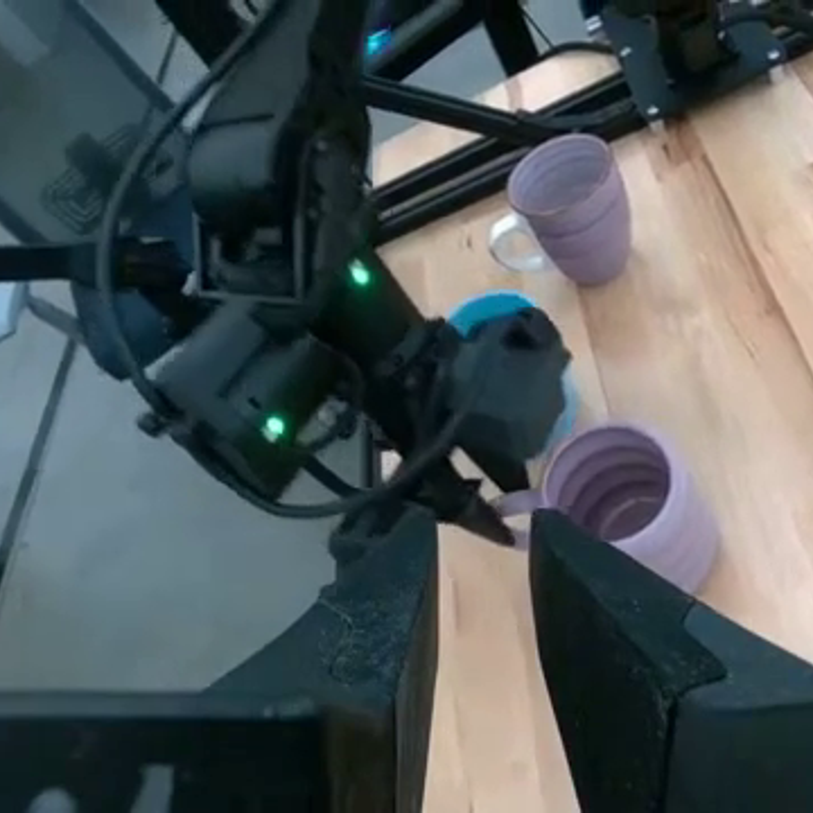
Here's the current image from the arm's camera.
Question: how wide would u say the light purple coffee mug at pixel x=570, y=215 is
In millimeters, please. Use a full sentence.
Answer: The width across the light purple coffee mug at pixel x=570, y=215 works out to 96 millimetres.

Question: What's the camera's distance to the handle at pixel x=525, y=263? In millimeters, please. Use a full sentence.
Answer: The handle at pixel x=525, y=263 appears at a camera distance of 616 millimetres.

